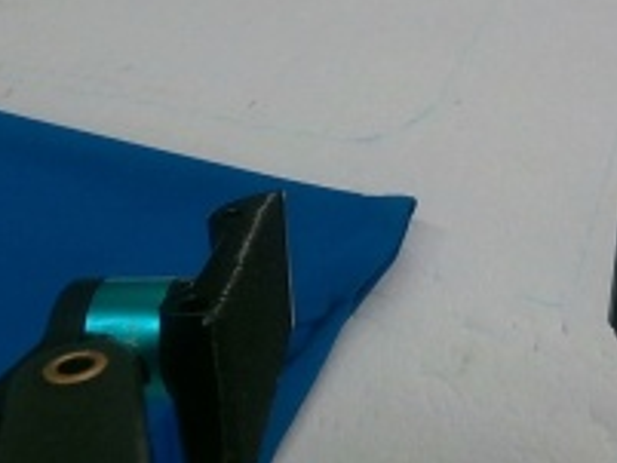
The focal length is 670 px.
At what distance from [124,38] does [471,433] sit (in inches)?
10.70

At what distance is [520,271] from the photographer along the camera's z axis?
0.200m

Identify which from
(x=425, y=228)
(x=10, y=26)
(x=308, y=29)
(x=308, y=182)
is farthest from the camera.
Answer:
(x=10, y=26)

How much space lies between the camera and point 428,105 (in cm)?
26.6

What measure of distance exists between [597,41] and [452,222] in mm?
123

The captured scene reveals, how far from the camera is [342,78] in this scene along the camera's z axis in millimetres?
291

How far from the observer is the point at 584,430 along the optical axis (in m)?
0.161

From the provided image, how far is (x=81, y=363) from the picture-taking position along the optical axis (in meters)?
0.074

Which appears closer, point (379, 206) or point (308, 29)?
point (379, 206)

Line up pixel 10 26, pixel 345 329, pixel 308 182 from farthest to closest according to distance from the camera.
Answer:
1. pixel 10 26
2. pixel 308 182
3. pixel 345 329

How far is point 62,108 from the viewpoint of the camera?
0.314 m

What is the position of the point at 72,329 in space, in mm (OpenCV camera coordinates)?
(-28, 12, 83)

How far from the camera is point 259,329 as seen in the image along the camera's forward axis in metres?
0.090

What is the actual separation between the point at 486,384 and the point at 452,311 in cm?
2.7

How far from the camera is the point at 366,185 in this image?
240 millimetres

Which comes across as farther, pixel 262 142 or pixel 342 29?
pixel 342 29

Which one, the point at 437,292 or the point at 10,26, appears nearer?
the point at 437,292

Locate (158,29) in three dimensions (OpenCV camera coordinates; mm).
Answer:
(-75, -103, 351)

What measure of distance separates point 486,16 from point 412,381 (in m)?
0.195

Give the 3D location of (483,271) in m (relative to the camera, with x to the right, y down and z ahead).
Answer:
(0.055, 0.012, 0.203)

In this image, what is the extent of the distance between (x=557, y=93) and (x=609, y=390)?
133 millimetres

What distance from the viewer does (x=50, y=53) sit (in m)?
0.354

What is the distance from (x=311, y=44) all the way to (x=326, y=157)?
0.084 meters
